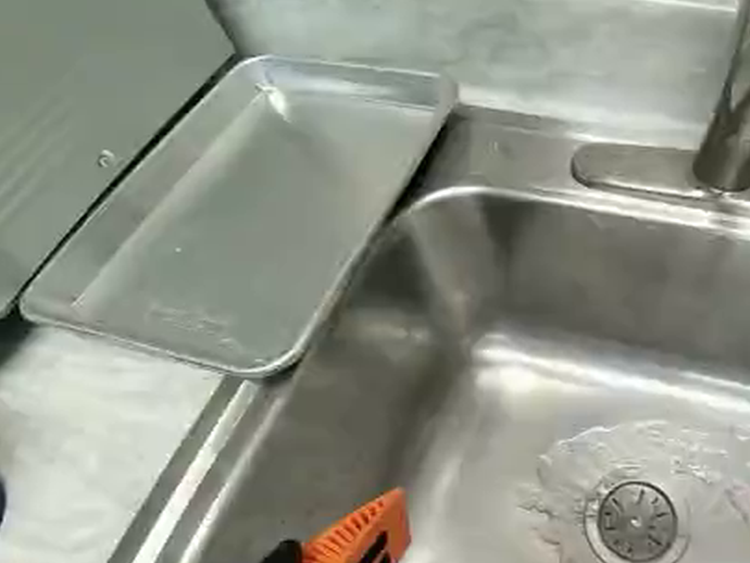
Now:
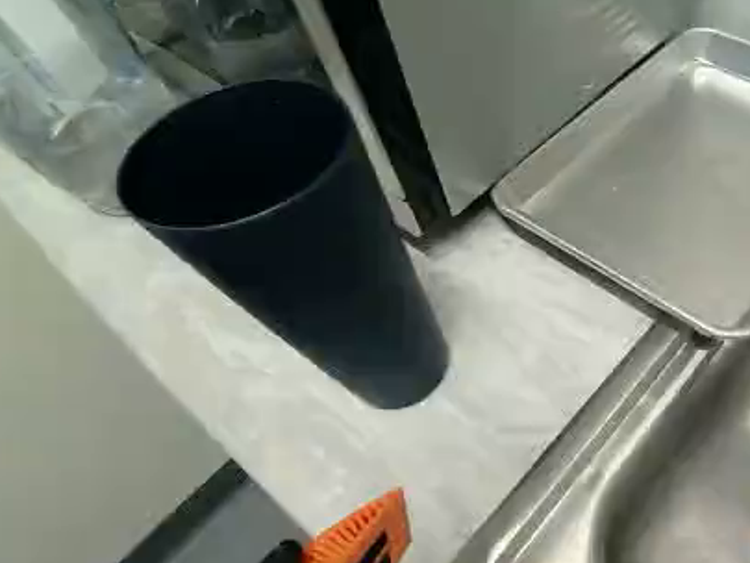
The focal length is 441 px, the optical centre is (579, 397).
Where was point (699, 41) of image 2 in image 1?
[255, 71]
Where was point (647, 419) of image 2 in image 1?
[227, 481]
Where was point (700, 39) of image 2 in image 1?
[256, 69]
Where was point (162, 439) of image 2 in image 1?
out of view
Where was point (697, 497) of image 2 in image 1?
[437, 508]
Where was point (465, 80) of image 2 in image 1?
out of view
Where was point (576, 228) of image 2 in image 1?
[137, 305]
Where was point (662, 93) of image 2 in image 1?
[229, 134]
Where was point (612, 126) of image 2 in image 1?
[173, 185]
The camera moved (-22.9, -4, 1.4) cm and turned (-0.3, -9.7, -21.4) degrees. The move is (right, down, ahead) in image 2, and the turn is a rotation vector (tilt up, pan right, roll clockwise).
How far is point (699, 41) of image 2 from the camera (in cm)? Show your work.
In image 1: (255, 71)
Lens distortion: too large to triangulate
Estimated depth ≈ 44.9 cm
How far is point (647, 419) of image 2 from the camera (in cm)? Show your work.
In image 1: (227, 481)
Lens distortion: small
Corrected for the turn = (227, 481) rotated by (0.3, 9.7, 21.4) degrees = (330, 363)
Shift in x = 330 − 647 = -317 px
Pixels from centre = 330 − 579 = -249 px
Depth = (focal length × move right − pixels from centre × move ahead) / shift = (441 × (-22.9) − (-249) × 1.4) / (-317) = (-10098.9 − (-348.6)) / (-317) = -9750.3 / (-317) = 30.8 cm
